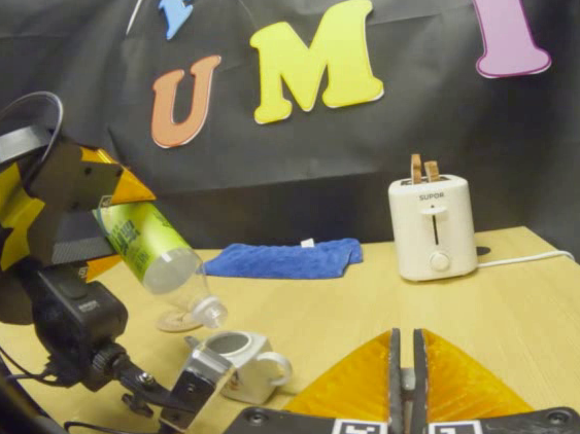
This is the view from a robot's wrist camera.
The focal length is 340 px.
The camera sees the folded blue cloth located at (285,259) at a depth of seventy-two centimetres.
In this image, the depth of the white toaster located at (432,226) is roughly forty-six centimetres.
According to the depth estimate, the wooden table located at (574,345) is twenty centimetres from the camera.
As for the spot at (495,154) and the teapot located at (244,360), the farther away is the spot at (495,154).
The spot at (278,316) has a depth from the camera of forty-six centimetres.
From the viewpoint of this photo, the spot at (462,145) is sixty-three centimetres away.
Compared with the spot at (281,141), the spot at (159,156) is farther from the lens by twenty-seven centimetres.
